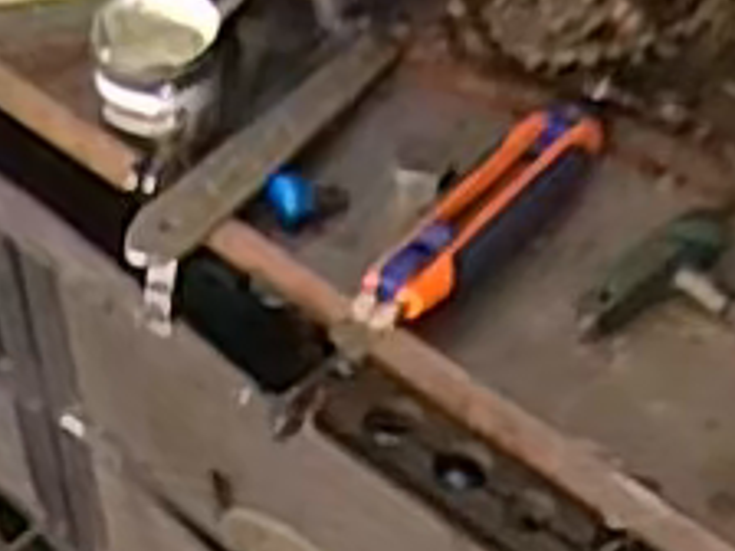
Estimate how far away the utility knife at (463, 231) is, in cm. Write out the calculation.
Edge pixels: (358, 322), (595, 112)
Actual size across the view ≈ 12.6 cm
Size in pixels = √((595 − 358)² + (322 − 112)²) = 317 px
Focal length ≈ 1830 px
Distance = focal length × actual size / size in pixels = 1830 × 12.6 / 317 = 72.7 cm
